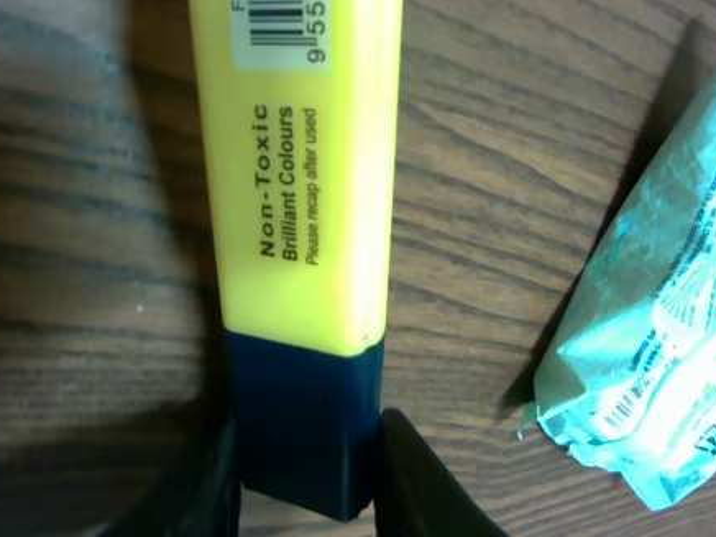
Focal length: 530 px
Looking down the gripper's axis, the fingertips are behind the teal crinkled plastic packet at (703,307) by 4.5 centimetres.
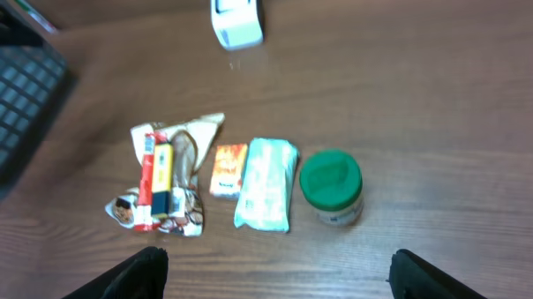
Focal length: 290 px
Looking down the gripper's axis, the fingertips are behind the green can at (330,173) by 19.8 centimetres.
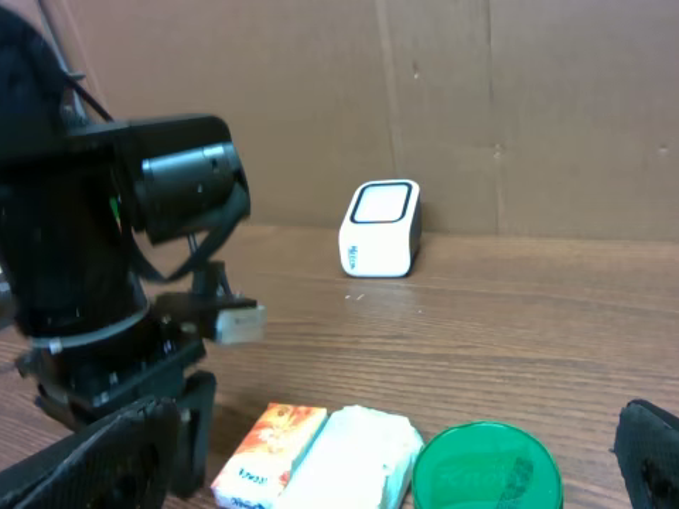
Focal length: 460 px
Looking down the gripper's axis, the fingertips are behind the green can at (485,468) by 7.5 centimetres.
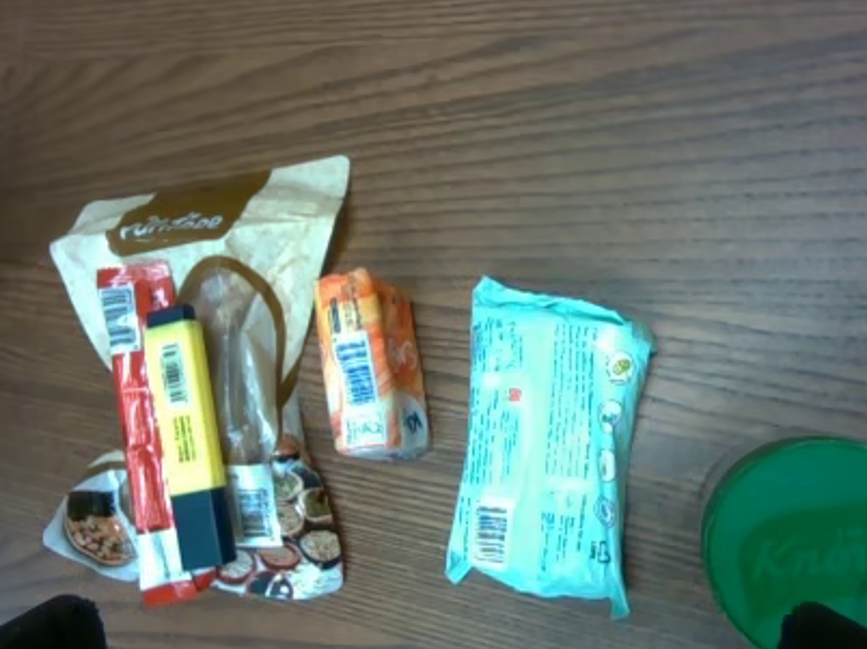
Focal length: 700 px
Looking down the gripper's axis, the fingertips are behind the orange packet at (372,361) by 18.6 centimetres.
